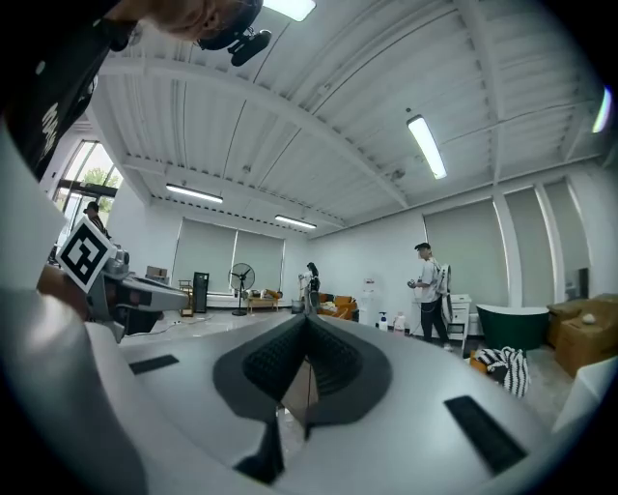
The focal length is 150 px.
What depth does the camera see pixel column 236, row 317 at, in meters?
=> Roughly 3.18 m.
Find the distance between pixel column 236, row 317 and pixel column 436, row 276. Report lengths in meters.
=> Roughly 4.22 m.
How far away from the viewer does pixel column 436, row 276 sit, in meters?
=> Roughly 1.69 m.
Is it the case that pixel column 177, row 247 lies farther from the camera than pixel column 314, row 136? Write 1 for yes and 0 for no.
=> 1
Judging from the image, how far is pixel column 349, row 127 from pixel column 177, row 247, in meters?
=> Roughly 4.90 m.
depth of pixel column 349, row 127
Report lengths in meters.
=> Roughly 1.43 m.
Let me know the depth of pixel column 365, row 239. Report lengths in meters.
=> Roughly 3.82 m.
